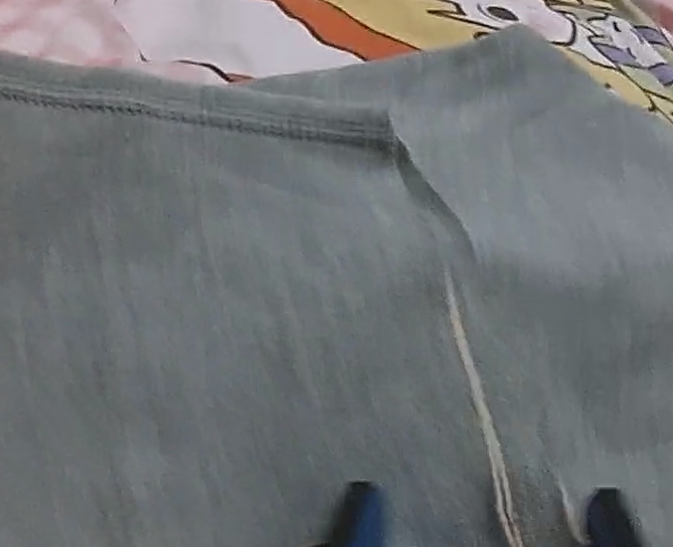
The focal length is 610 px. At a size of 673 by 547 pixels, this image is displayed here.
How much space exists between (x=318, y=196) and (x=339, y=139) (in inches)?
0.69

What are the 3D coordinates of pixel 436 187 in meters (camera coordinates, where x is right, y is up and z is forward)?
(0.028, 0.024, 0.169)

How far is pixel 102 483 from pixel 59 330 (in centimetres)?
3.2

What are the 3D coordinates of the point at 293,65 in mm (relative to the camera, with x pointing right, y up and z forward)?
(-19, 78, 220)

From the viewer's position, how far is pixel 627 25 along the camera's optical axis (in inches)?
12.58

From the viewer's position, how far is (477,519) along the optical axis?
0.122 meters

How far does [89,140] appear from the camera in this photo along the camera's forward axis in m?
0.128

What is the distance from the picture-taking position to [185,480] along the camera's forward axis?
0.115m

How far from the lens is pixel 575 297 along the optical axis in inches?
6.08

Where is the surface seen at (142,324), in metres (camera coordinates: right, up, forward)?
(-0.041, -0.010, 0.123)

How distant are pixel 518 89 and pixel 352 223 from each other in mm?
93

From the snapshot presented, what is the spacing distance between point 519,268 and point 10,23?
259 millimetres

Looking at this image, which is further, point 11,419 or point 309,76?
point 309,76

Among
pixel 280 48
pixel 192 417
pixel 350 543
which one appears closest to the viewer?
pixel 350 543

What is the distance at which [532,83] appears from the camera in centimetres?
19.8

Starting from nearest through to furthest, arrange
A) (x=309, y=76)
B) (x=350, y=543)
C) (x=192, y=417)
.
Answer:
(x=350, y=543) < (x=192, y=417) < (x=309, y=76)

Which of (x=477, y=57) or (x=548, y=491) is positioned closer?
(x=548, y=491)

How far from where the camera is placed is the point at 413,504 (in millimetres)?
122

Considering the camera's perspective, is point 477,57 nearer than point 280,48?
Yes

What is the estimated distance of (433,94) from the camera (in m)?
0.195

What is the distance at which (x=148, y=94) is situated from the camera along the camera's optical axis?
0.135 meters

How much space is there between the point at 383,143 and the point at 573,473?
97 mm

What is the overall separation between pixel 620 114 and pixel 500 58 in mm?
49
